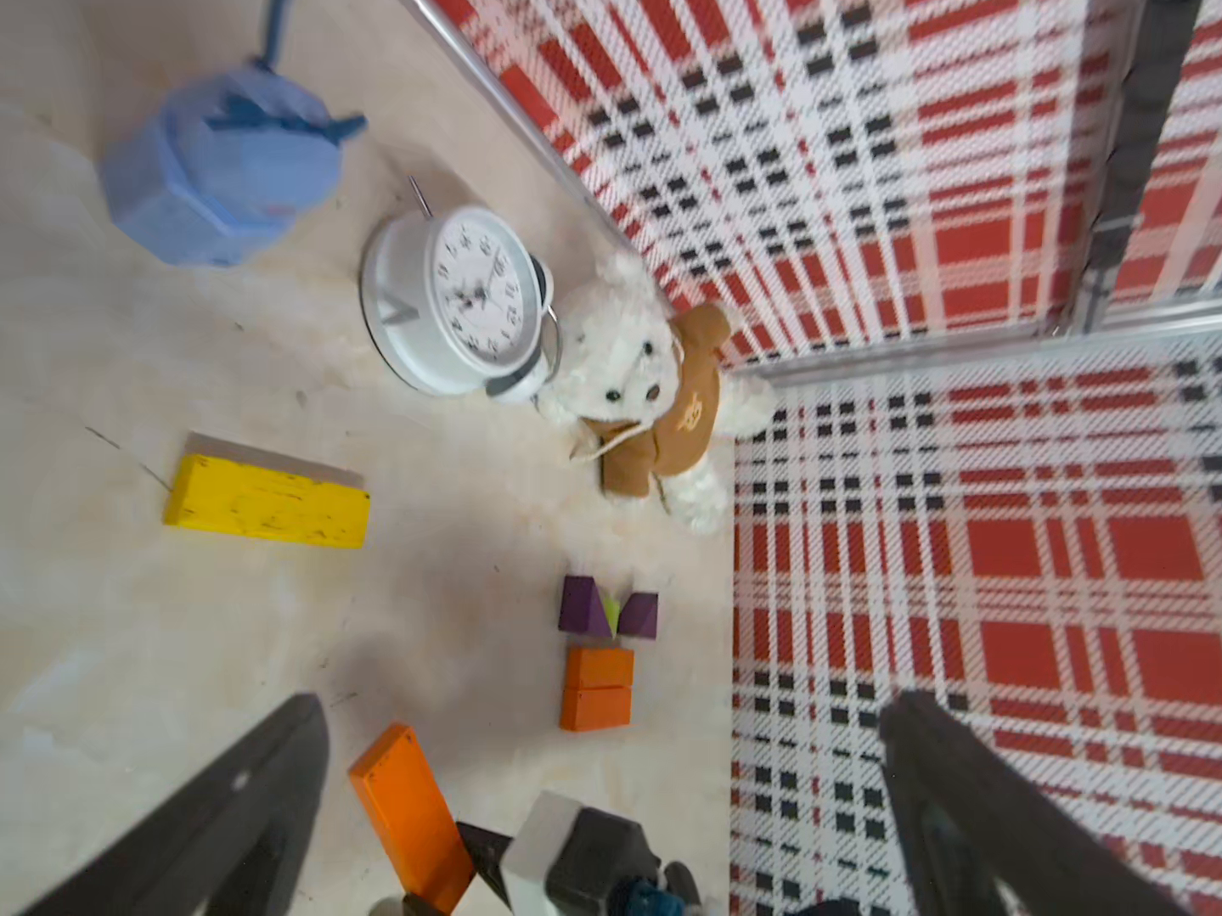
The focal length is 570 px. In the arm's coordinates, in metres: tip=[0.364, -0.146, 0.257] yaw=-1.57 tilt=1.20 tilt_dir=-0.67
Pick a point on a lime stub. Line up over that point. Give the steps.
Lime stub: at (611, 615)
Where the gripper would land: (62, 671)
Error right in the image: about 0.372 m
Error up in the image: about 0.023 m
Image right, in the arm's axes = (cos(yaw), sin(yaw)) = (cos(-1.57), sin(-1.57)) = (0.001, -1.000)
Image up, in the arm's axes = (-sin(yaw), cos(yaw)) = (1.000, 0.001)
Move = error right * image right + error up * image up = 0.372 * (0.001, -1.000) + 0.023 * (1.000, 0.001) = (0.023, -0.372) m
Target = tip + move = (0.364, -0.146) + (0.023, -0.372) = (0.387, -0.518) m
Distance to move = sqrt(0.023^2 + (-0.372)^2) = 0.373 m
Lined up already (within 0.02 m)? 0.373 >= 0.02, so no
